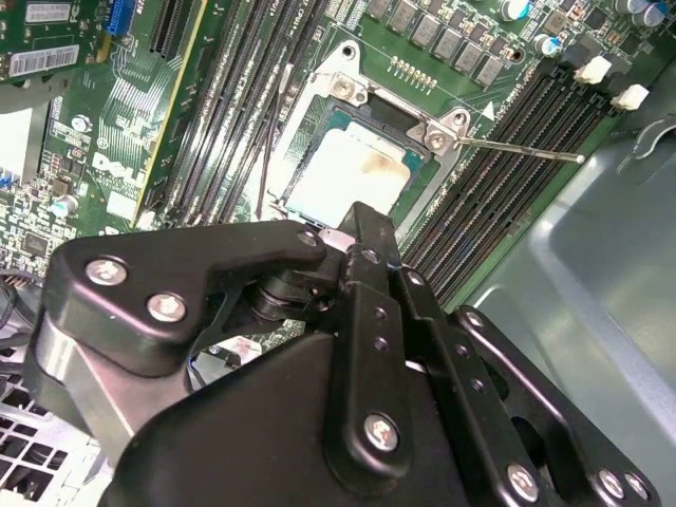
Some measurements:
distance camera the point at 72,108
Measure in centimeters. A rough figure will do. 19 cm
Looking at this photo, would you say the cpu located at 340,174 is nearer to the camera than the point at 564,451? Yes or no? No
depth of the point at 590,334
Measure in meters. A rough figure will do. 0.16 m
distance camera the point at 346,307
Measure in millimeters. 95 mm
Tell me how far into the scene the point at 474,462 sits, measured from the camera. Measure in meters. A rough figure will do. 0.07 m
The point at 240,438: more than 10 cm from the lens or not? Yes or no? No
